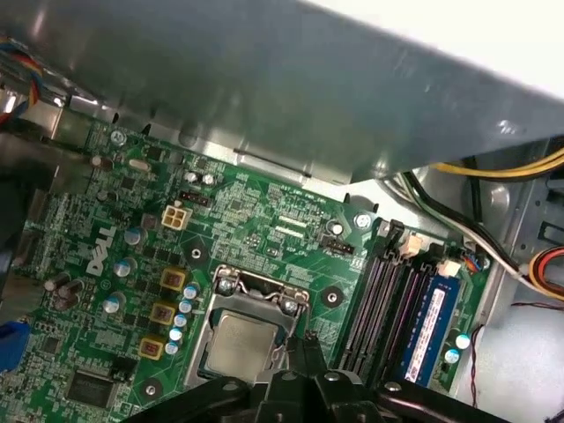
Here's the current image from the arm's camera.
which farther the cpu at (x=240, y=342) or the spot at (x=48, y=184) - the cpu at (x=240, y=342)
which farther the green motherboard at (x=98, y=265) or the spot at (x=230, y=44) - the green motherboard at (x=98, y=265)
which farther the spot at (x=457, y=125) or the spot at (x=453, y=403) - the spot at (x=453, y=403)
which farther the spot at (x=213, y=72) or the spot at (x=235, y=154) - the spot at (x=235, y=154)
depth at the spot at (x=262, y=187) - 18.4 cm
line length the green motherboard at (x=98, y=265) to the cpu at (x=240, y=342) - 8.3 cm
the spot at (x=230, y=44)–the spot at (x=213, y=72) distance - 1.9 cm
